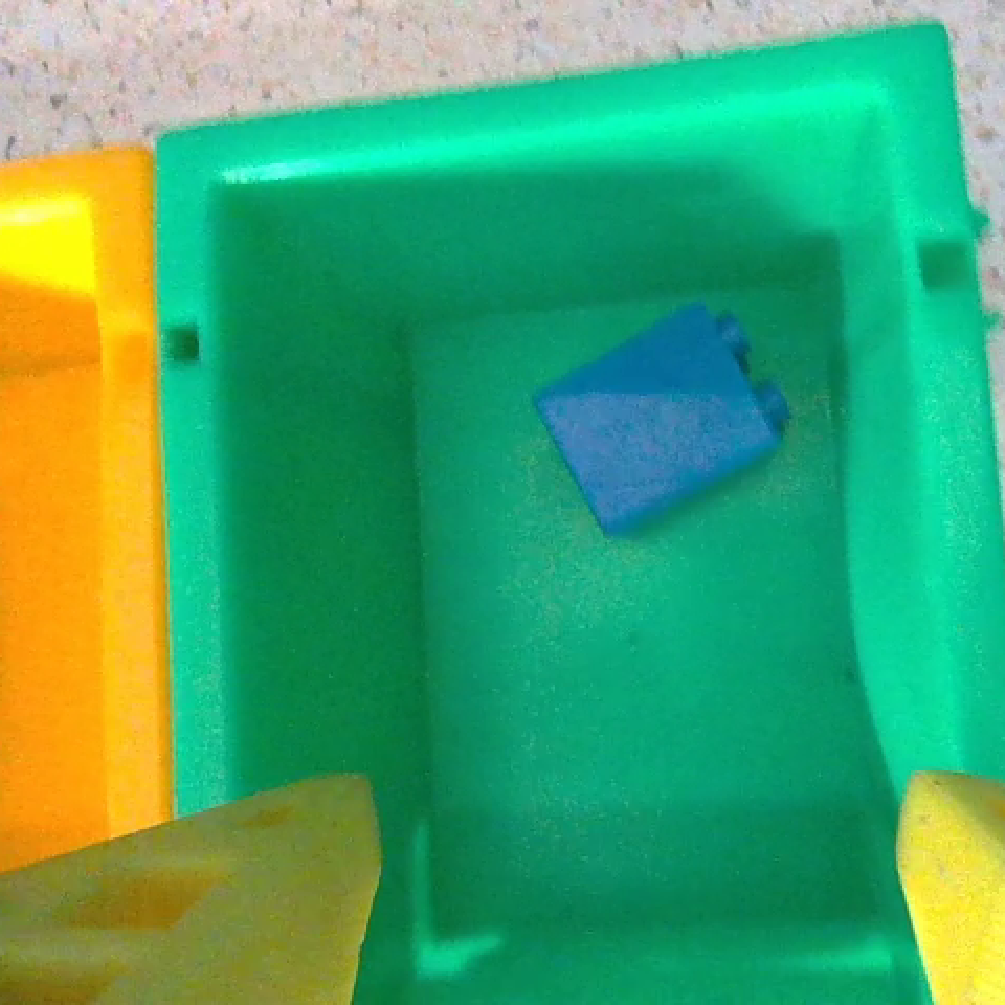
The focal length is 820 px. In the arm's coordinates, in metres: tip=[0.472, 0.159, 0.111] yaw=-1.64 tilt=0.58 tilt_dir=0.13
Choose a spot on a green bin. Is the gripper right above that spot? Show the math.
Green bin: pixel (637, 748)
Where the gripper would land: (688, 707)
Offset right in the image ≈ -0.012 m
Offset up in the image ≈ -0.009 m
Image right, in the arm's axes = (cos(yaw), sin(yaw)) = (cos(-1.64), sin(-1.64)) = (-0.069, -0.998)
Image up, in the arm's axes = (-sin(yaw), cos(yaw)) = (0.998, -0.069)
Move = offset right × image right + offset up × image up = -0.012 × (-0.069, -0.998) + (-0.009) × (0.998, -0.069) = (-0.008, 0.013) m
Goal = tip + move = (0.472, 0.159) + (-0.008, 0.013) = (0.464, 0.172) m
Distance to move = √((-0.008)² + 0.013²) = 0.015 m
Lined up (within 0.02 m)? 0.015 < 0.02, so yes
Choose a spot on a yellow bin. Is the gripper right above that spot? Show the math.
Yellow bin: pixel (61, 691)
Where the gripper would land: (688, 707)
Offset right in the image ≈ -0.158 m
Offset up in the image ≈ 0.002 m
Image right, in the arm's axes = (cos(yaw), sin(yaw)) = (cos(-1.64), sin(-1.64)) = (-0.069, -0.998)
Image up, in the arm's axes = (-sin(yaw), cos(yaw)) = (0.998, -0.069)
Move = offset right × image right + offset up × image up = -0.158 × (-0.069, -0.998) + 0.002 × (0.998, -0.069) = (0.013, 0.158) m
Goal = tip + move = (0.472, 0.159) + (0.013, 0.158) = (0.485, 0.317) m
Distance to move = √(0.013² + 0.158²) = 0.159 m
Lined up (within 0.02 m)? 0.159 ≥ 0.02, so no
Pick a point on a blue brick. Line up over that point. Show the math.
Blue brick: pixel (656, 419)
Where the gripper would land: (688, 707)
Offset right in the image ≈ -0.004 m
Offset up in the image ≈ 0.060 m
Image right, in the arm's axes = (cos(yaw), sin(yaw)) = (cos(-1.64), sin(-1.64)) = (-0.069, -0.998)
Image up, in the arm's axes = (-sin(yaw), cos(yaw)) = (0.998, -0.069)
Move = offset right × image right + offset up × image up = -0.004 × (-0.069, -0.998) + 0.060 × (0.998, -0.069) = (0.060, 0.000) m
Goal = tip + move = (0.472, 0.159) + (0.060, 0.000) = (0.532, 0.159) m
Distance to move = √(0.060² + 0.000²) = 0.060 m
Lined up to begin with (within 0.02 m)? 0.060 ≥ 0.02, so no
